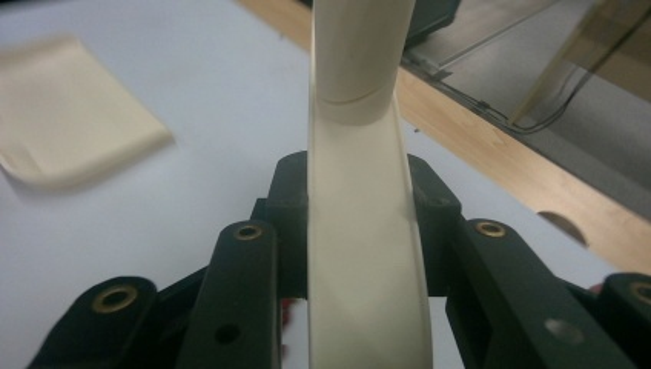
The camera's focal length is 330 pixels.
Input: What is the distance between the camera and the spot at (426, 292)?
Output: 7.2 centimeters
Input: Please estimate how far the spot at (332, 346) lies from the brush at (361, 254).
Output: 2.0 centimeters
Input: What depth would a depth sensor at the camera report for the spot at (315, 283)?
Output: 7.3 centimeters
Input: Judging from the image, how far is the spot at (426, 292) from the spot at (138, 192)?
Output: 23.3 centimeters
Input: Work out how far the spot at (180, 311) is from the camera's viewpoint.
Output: 6.6 centimeters
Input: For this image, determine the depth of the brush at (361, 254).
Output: 7.6 centimeters
